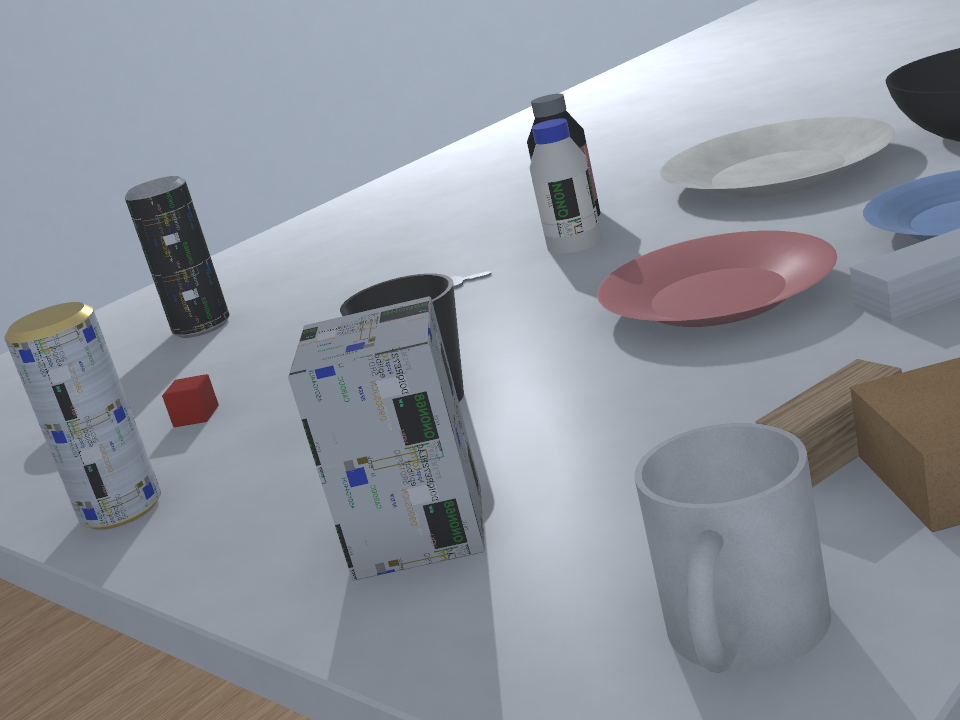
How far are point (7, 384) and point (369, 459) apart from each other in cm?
59.4

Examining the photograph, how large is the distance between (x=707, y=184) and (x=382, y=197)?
421mm

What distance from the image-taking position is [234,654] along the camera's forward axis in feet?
1.997

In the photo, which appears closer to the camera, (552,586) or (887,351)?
(552,586)

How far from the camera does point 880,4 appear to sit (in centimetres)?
178.6

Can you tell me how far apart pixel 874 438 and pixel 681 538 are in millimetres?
165

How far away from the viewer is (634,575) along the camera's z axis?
580 millimetres

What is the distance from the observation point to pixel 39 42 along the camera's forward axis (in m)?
3.954

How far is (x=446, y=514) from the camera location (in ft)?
2.039

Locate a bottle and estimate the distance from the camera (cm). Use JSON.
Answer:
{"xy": [563, 190], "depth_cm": 103.2}

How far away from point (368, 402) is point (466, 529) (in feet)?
0.279

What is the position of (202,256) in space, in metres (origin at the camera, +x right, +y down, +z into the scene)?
(-0.240, -0.089, 1.065)

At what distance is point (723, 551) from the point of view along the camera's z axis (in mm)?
477

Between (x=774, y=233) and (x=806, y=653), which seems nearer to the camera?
(x=806, y=653)

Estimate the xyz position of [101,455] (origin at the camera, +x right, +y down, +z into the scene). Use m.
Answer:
(-0.227, 0.057, 0.740)

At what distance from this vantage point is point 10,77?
400.2 centimetres

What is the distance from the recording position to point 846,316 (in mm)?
797

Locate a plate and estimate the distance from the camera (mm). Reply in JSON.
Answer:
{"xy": [777, 156], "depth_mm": 1164}
